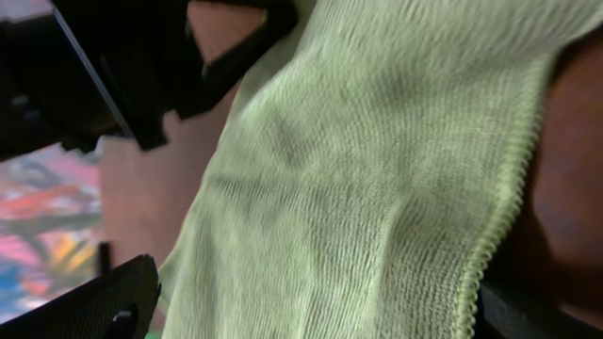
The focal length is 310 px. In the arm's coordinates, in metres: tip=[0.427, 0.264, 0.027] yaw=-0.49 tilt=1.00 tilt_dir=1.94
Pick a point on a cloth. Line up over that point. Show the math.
Cloth: at (354, 208)
Going straight down, the gripper lands at: (367, 268)
Error right in the picture ≈ -0.006 m
Error up in the picture ≈ 0.023 m
Picture right, in the arm's axes = (cos(yaw), sin(yaw)) = (cos(-0.49), sin(-0.49)) = (0.882, -0.471)
Picture up, in the arm's axes = (-sin(yaw), cos(yaw)) = (0.471, 0.882)
Move = error right · picture right + error up · picture up = -0.006 · (0.882, -0.471) + 0.023 · (0.471, 0.882) = (0.006, 0.023) m
New position = tip + move = (0.427, 0.264) + (0.006, 0.023) = (0.433, 0.287) m
Length of the move = √(0.006² + 0.023²) = 0.024 m
Lined up already (within 0.02 m)? 0.024 ≥ 0.02, so no
